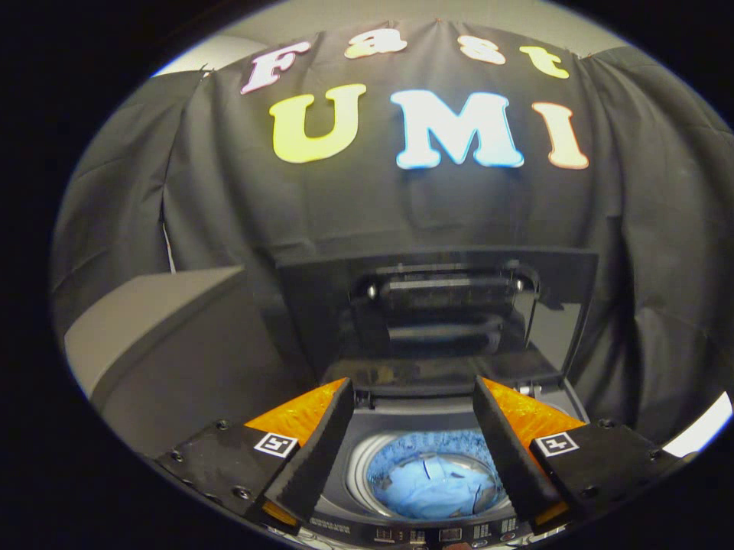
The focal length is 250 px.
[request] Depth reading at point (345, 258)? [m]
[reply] About 0.26 metres.
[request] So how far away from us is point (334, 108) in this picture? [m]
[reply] Approximately 0.62 metres.
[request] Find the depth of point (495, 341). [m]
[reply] Point (495, 341) sits about 0.27 metres away.
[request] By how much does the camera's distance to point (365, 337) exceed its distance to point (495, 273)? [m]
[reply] Just about 0.06 metres.
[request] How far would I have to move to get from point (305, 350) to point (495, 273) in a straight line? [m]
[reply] roughly 0.27 metres
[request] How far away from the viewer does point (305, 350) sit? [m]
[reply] I'd say 0.32 metres.
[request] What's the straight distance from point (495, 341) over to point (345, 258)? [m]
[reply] Looks like 0.21 metres.
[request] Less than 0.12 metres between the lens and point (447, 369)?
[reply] no
